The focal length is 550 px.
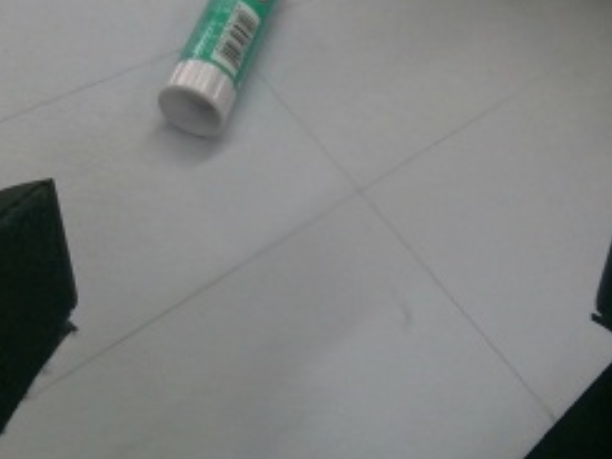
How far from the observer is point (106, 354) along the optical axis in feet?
0.54

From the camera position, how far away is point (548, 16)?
289mm

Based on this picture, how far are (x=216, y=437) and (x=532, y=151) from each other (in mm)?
179

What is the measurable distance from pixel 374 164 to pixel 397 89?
0.04 meters

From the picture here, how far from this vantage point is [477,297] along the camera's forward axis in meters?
0.20

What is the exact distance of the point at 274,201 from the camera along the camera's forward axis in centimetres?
20.2

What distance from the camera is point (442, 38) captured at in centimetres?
26.3

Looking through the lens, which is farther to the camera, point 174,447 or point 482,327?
point 482,327

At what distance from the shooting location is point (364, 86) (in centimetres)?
23.8

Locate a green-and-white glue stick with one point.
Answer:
[226, 26]

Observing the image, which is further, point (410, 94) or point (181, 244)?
point (410, 94)

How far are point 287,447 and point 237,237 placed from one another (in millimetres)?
72

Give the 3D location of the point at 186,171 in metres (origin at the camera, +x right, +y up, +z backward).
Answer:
(-0.044, 0.021, -0.200)

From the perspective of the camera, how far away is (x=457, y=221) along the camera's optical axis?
0.707 feet

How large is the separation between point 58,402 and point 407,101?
0.584ft

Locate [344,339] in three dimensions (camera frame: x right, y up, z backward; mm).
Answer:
(13, -37, -183)

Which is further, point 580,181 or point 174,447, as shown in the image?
point 580,181

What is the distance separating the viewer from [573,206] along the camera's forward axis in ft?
0.76
